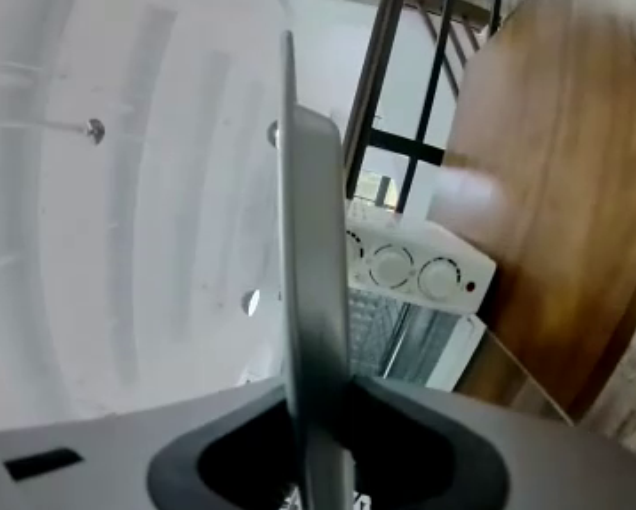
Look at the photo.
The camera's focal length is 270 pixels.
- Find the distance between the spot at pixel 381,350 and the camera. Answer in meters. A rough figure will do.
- Maybe 0.66 meters.
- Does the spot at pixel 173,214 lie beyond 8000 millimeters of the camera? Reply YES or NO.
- NO
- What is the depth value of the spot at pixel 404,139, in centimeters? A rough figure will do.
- 83 centimeters.
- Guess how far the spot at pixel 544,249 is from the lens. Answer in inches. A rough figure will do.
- That's 9 inches.
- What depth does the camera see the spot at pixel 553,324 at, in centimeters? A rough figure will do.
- It's 20 centimeters away.
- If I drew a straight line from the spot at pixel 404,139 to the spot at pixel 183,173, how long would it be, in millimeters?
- approx 4404 millimeters
